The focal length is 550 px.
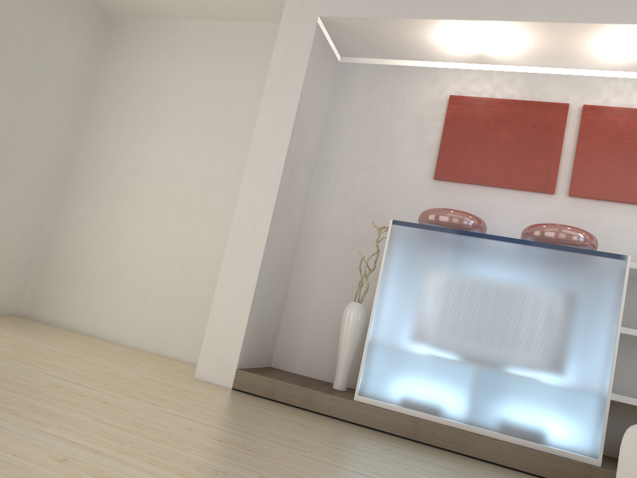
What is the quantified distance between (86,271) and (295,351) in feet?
8.36

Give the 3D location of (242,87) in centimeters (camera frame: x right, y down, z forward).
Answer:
(-79, -158, 576)

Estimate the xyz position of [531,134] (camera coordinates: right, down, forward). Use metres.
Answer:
(1.82, -0.89, 4.71)

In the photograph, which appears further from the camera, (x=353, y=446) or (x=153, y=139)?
(x=153, y=139)

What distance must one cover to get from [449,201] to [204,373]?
2541 mm

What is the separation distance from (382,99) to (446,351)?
251cm

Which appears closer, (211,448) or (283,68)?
(211,448)

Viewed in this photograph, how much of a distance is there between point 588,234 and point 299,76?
103 inches

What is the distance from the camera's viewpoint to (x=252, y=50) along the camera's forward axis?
19.1 feet

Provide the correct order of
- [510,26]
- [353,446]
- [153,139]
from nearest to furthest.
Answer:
[353,446]
[510,26]
[153,139]

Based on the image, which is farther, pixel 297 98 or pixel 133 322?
pixel 133 322

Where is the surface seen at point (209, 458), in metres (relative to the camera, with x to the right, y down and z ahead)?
(-0.49, 0.98, 2.47)

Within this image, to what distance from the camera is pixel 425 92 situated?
512cm

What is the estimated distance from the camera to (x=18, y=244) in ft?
19.3

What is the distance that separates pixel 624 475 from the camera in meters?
2.31

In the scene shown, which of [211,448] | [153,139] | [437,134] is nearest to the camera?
[211,448]

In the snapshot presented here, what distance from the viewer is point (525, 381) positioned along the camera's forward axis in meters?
3.77

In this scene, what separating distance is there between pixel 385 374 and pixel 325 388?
607 mm

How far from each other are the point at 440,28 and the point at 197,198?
2837 mm

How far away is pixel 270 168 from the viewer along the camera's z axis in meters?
4.65

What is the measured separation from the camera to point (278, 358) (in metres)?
5.05

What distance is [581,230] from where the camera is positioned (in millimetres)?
3972

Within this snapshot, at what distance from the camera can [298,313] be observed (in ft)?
16.7
